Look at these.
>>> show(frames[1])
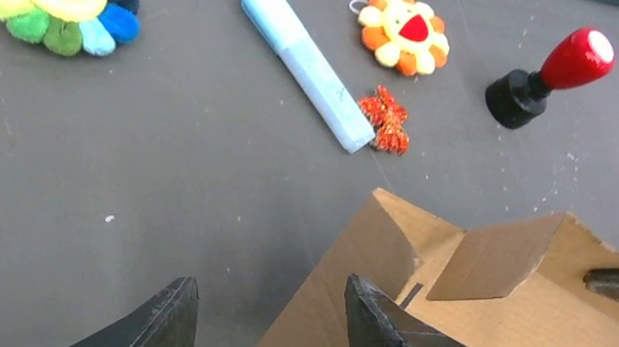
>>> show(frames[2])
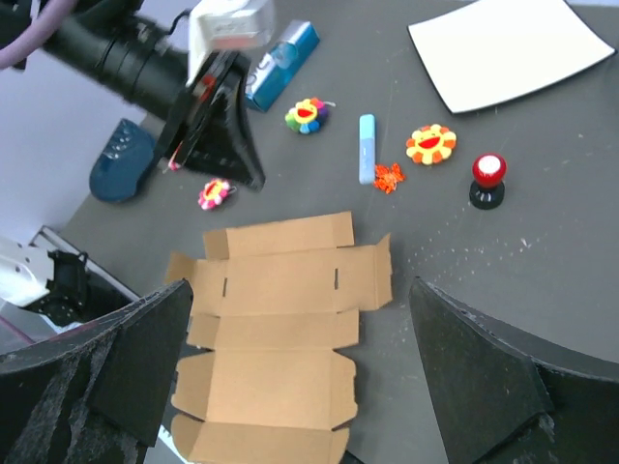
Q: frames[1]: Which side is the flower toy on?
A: left
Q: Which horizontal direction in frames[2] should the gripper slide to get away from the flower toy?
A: left
